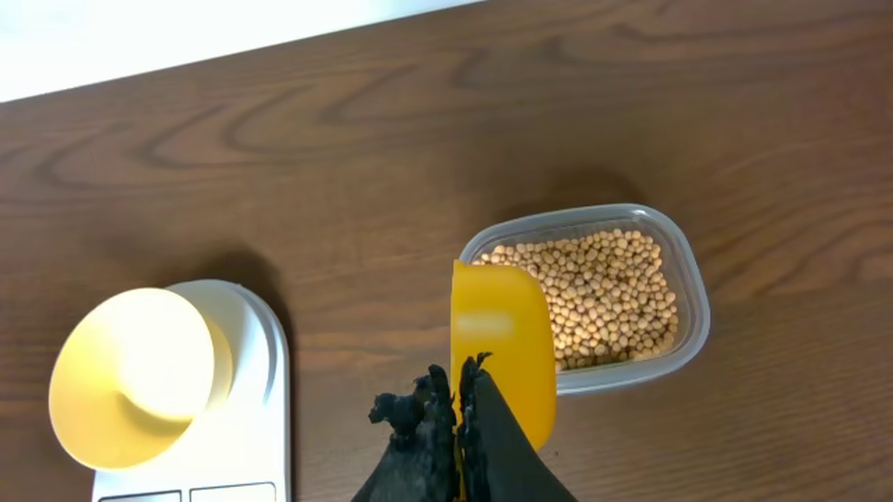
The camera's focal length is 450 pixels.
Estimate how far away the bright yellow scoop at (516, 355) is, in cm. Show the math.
True size ≈ 2.8 cm
Edge pixels: (451, 355), (553, 355)
Apparent size = 553 − 451 = 102 px
Distance from the camera = focal length × true size ÷ apparent size = 450 × 2.8 ÷ 102 = 12.4 cm
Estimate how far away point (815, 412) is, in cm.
32.6
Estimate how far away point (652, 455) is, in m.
0.330
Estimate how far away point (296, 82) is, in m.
0.468
